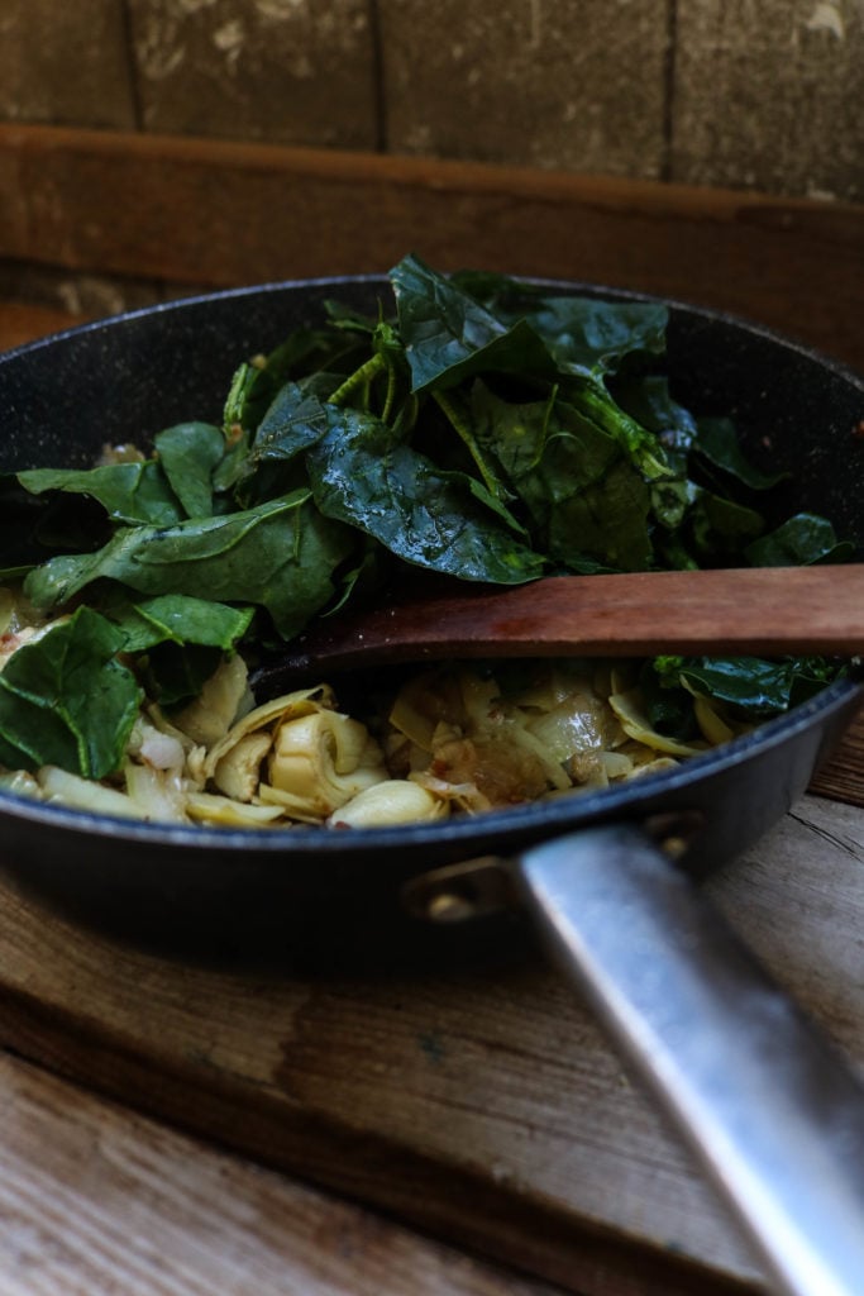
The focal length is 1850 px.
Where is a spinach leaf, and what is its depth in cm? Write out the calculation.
Location: (216, 561)
Opposite edges: (28, 577), (348, 551)
Apparent size = √((348 − 28)² + (577 − 551)²) = 321 px
Actual size ≈ 9.7 cm
Distance = focal length × actual size / apparent size = 1850 × 9.7 / 321 = 55.9 cm
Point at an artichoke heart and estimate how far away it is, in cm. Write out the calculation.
Location: (323, 762)
Opposite edges: (268, 777), (378, 747)
Apparent size = √((378 − 268)² + (777 − 747)²) = 114 px
Actual size ≈ 3.4 cm
Distance = focal length × actual size / apparent size = 1850 × 3.4 / 114 = 55.2 cm
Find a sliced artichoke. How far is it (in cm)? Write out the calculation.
Location: (388, 806)
Opposite edges: (329, 816), (444, 800)
Apparent size = √((444 − 329)² + (816 − 800)²) = 116 px
Actual size ≈ 3.3 cm
Distance = focal length × actual size / apparent size = 1850 × 3.3 / 116 = 52.6 cm
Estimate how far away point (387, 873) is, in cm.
42.8
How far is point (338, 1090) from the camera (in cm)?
48.1
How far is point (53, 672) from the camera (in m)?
0.529
